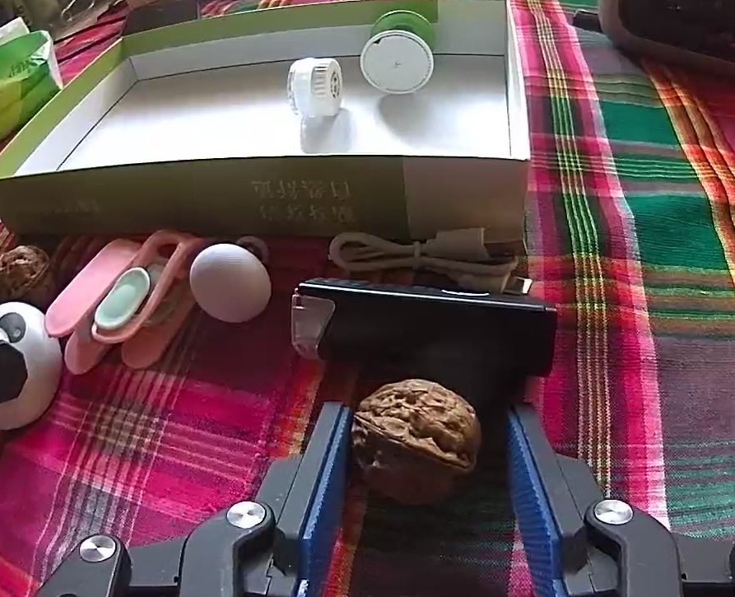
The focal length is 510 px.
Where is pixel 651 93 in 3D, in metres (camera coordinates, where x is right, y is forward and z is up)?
(0.145, 0.218, 0.108)

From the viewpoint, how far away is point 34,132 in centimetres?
21.5

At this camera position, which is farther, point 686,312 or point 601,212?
point 601,212

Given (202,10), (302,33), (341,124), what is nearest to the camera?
(341,124)

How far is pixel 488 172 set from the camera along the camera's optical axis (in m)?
0.14

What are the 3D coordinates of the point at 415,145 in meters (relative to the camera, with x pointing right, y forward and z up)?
(0.019, 0.202, 0.063)

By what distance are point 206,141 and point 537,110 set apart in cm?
15.8

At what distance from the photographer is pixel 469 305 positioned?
0.12 metres

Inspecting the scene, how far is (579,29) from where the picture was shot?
0.891ft

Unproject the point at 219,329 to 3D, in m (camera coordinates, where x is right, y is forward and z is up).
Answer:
(-0.048, 0.159, -0.010)

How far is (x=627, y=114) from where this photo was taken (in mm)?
208

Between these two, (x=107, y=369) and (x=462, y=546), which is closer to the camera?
(x=462, y=546)

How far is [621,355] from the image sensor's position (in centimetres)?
13.3

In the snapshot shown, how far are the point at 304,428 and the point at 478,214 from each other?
0.271 ft

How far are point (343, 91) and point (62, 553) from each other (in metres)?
0.23

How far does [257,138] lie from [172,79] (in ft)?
0.38

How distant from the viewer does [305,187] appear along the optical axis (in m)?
0.16

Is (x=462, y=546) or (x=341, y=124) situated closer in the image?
(x=462, y=546)

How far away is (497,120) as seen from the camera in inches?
8.16

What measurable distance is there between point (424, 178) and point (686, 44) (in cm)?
20.1

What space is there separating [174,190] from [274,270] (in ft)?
0.15

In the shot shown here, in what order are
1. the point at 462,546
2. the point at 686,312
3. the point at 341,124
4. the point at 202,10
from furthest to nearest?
the point at 202,10 → the point at 341,124 → the point at 686,312 → the point at 462,546

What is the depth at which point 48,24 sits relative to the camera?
1.510 ft
